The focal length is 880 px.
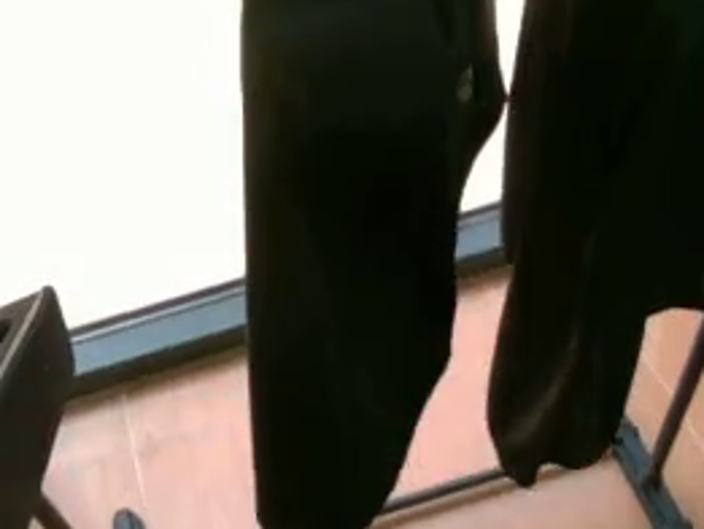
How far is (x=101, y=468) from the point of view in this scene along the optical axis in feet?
4.805

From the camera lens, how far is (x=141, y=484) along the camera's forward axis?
1434 mm

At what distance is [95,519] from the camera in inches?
55.07

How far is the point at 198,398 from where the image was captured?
5.048 ft

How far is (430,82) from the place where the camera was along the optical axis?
0.416 m

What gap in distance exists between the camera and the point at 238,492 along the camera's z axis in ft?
4.595

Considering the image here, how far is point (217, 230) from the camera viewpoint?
4.995 feet

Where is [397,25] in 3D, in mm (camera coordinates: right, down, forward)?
(20, -106, 404)

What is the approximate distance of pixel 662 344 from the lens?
1.458 m

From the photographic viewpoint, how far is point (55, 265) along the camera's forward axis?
144.4 cm
